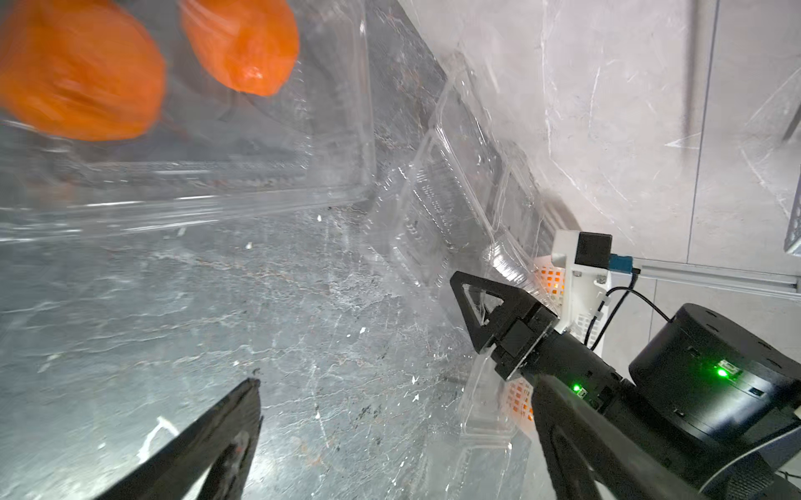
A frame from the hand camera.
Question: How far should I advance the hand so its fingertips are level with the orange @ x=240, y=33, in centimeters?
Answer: 11.4 cm

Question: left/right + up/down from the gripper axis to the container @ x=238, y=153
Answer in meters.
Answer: 0.109 m to the left / 0.051 m up

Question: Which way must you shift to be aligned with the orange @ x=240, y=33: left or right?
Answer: left

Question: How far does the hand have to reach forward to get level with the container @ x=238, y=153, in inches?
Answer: 5.2 in

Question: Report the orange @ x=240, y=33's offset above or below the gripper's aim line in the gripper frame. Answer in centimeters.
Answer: 11.2 cm up

